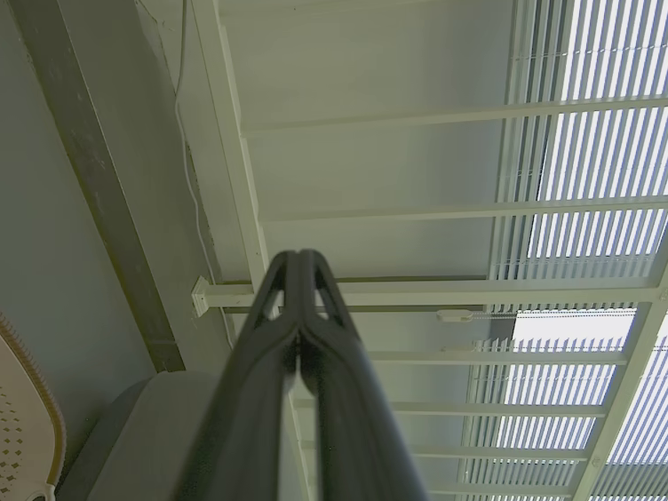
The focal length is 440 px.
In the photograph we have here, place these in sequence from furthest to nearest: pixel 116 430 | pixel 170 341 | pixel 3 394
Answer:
pixel 170 341, pixel 116 430, pixel 3 394

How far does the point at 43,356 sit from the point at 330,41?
2.489 ft

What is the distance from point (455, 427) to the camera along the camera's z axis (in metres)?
1.25

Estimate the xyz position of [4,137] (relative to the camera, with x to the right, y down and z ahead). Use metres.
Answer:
(-0.432, -0.150, 0.512)

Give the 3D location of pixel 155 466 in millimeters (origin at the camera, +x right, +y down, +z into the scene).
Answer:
(-236, 289, 552)

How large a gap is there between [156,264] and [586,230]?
0.85m

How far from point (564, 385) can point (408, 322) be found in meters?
0.40

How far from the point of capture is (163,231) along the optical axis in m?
0.82

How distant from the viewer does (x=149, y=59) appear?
78.1cm

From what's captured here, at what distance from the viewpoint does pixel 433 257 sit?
104.2cm

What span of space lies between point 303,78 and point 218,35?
265mm

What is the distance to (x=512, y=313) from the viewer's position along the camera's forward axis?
1.04 m

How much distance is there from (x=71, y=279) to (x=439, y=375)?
2.965 ft

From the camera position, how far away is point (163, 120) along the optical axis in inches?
32.83

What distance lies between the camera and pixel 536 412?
1.16 metres

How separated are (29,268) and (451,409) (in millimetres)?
1034

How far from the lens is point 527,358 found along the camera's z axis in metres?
1.08

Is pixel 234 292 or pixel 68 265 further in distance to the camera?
pixel 234 292

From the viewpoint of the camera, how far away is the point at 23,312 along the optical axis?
1.767 feet

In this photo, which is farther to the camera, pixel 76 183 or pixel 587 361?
pixel 587 361

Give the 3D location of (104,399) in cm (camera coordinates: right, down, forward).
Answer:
(-39.9, 26.1, 71.5)

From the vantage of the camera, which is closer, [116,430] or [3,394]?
[3,394]

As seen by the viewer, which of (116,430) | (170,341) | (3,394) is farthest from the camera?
(170,341)
